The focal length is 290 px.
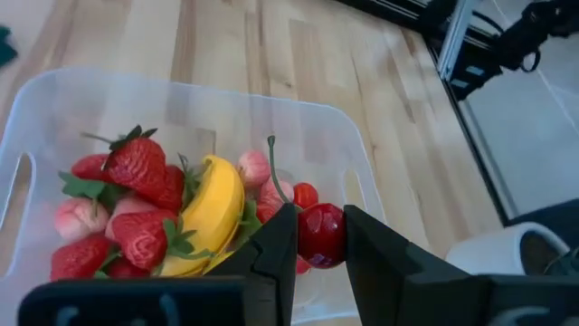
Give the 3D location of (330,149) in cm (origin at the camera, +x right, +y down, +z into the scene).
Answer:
(4.1, -1.7, 31.2)

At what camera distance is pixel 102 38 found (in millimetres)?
261

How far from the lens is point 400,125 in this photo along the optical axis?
0.385m

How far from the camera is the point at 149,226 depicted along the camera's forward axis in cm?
15.7

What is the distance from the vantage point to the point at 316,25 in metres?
0.417

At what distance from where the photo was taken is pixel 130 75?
0.839 feet

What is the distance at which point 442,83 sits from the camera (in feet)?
1.611

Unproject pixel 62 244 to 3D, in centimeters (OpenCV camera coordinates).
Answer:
(-14.2, 4.9, 18.0)

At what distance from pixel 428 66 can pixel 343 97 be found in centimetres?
23.5

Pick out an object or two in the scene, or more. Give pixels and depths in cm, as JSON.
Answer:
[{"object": "red cherry", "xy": [321, 236], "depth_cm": 9.8}, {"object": "banana", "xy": [214, 210], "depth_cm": 19.2}]

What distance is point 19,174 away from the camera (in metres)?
0.188

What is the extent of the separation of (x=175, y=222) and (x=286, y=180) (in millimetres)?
122

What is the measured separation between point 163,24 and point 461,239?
399 mm

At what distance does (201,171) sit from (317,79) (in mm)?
204

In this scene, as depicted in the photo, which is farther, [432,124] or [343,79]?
[432,124]

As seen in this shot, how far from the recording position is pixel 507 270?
0.245 m

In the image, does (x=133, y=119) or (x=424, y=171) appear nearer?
(x=133, y=119)

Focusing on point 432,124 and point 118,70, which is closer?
point 118,70
